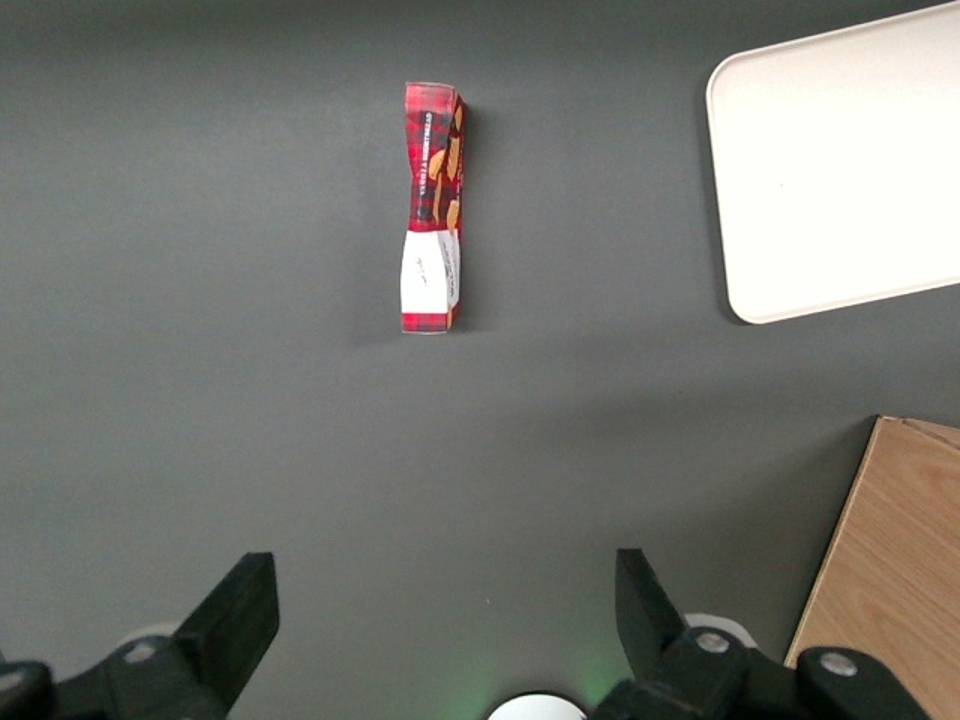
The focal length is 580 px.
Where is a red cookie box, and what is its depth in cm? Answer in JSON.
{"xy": [432, 212], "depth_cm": 50.1}
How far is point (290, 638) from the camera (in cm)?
71.5
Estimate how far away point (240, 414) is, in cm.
64.8
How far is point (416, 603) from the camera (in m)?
0.699
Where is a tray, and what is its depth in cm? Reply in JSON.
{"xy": [839, 165], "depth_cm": 57.1}
